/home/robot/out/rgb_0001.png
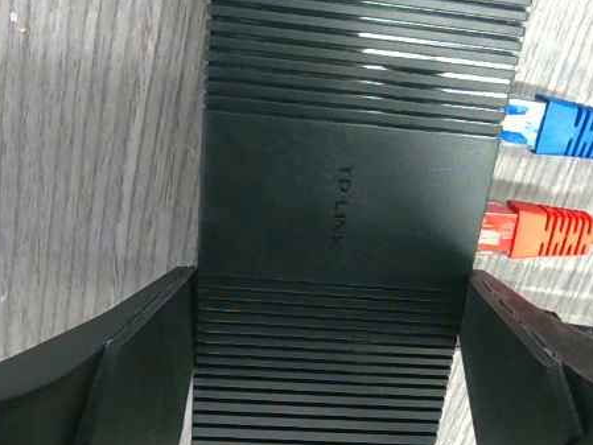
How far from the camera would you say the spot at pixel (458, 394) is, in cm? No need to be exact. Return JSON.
{"estimate_cm": 19}
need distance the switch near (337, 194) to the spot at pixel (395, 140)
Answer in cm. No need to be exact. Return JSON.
{"estimate_cm": 2}
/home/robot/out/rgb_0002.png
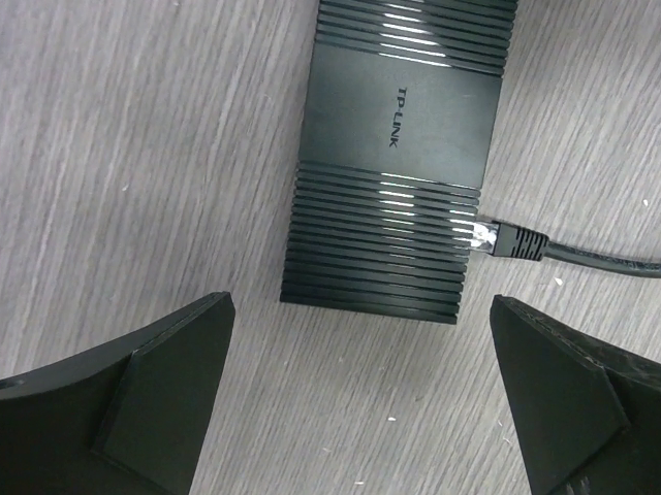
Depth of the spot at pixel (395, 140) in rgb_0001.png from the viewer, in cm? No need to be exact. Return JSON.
{"estimate_cm": 12}
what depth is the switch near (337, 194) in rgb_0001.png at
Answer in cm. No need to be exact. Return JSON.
{"estimate_cm": 13}
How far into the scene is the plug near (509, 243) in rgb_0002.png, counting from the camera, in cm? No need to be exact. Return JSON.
{"estimate_cm": 17}
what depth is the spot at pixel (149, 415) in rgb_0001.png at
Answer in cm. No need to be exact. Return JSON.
{"estimate_cm": 11}
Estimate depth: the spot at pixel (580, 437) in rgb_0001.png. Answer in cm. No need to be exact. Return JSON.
{"estimate_cm": 7}
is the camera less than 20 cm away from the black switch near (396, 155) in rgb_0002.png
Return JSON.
{"estimate": true}
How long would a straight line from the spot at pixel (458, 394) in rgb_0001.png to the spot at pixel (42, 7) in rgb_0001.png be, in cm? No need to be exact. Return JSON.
{"estimate_cm": 16}
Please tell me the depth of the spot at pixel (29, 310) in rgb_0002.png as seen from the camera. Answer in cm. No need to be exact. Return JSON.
{"estimate_cm": 19}
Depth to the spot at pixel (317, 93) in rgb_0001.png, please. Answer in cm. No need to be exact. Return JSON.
{"estimate_cm": 12}
